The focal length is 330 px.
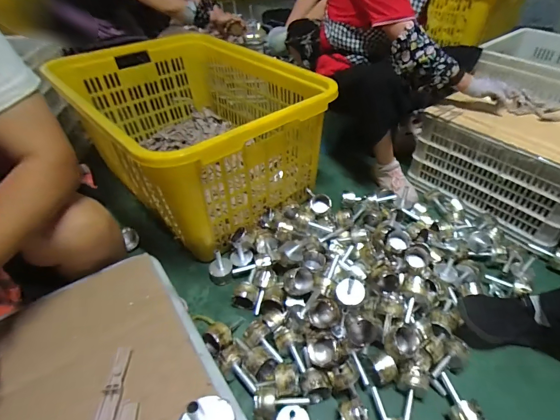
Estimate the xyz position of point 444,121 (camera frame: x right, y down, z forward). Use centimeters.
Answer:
(52.4, -28.1, 98.8)

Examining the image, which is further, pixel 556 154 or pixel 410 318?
pixel 556 154

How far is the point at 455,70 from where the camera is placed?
0.940 meters

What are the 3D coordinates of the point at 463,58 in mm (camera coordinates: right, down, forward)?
(643, -530, 1086)

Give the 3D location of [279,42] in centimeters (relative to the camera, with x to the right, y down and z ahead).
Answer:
(0.2, -79.7, 156.3)

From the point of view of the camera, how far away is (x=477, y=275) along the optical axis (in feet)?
2.717

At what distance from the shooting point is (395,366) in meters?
0.666

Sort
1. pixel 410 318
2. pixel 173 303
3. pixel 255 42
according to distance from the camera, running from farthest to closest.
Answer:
pixel 255 42 > pixel 410 318 > pixel 173 303

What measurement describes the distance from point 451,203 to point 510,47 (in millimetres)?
861

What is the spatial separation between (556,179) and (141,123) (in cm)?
144.3

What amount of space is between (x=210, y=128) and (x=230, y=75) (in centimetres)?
24.2

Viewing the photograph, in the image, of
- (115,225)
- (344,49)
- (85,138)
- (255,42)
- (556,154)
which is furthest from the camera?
(255,42)

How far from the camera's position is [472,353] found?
0.719 m

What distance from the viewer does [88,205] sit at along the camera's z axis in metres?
0.582

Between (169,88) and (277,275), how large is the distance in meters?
0.974

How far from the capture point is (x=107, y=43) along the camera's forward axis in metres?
1.490

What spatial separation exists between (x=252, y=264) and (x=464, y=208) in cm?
72.4

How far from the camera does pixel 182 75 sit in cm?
141.1

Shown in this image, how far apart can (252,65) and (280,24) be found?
734 mm

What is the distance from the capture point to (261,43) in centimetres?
157.0

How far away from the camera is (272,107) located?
3.943 feet

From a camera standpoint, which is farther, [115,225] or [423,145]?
[423,145]

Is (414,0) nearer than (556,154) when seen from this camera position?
No
